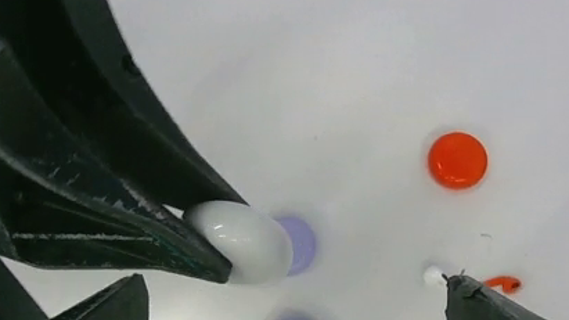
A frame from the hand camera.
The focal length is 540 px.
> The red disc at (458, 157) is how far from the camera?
about 17.7 in
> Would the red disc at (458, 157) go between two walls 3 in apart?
yes
